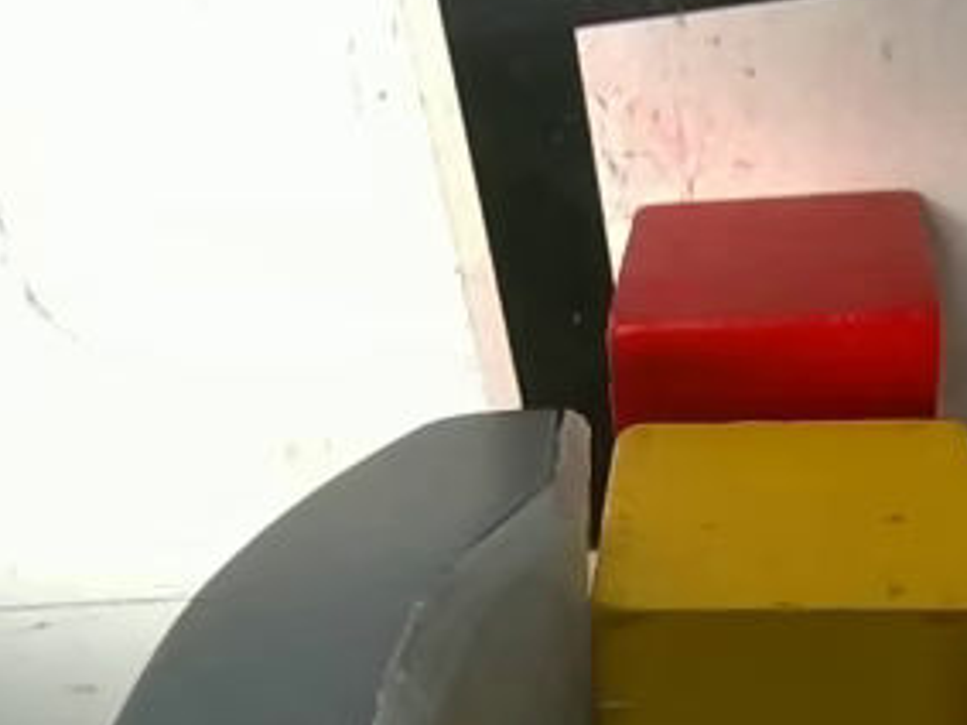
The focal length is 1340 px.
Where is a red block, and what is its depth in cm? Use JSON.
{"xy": [780, 309], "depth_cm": 16.3}
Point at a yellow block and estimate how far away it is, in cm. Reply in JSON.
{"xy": [797, 682], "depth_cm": 12.1}
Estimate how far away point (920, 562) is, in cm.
12.4
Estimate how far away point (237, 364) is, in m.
0.220
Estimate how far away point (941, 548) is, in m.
0.126
